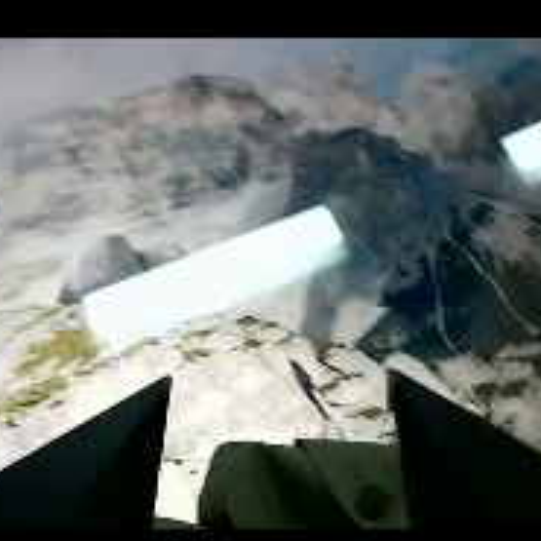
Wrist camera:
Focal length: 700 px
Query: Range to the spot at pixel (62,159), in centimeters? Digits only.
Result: 58.6
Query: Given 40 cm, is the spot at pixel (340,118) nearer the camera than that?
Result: Nope
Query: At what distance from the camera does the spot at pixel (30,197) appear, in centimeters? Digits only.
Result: 56.8
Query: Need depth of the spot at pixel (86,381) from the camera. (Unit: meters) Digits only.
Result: 0.519
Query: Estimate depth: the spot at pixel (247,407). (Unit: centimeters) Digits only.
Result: 53.5
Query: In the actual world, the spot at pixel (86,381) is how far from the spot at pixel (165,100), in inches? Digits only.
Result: 10.3
